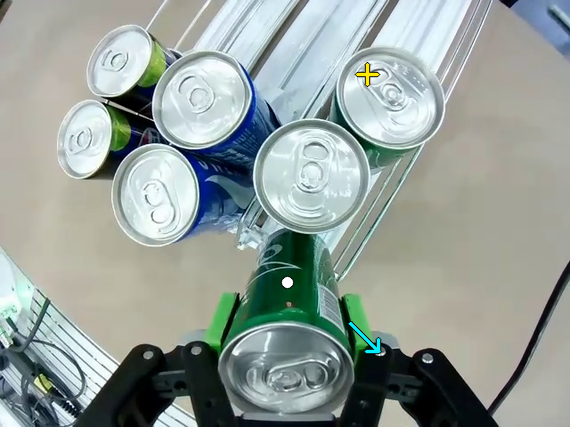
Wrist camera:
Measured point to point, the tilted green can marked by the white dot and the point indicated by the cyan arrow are 0.046 m apart.
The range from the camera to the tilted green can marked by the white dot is 0.128 m.
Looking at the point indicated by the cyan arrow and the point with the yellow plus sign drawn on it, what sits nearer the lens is the point indicated by the cyan arrow.
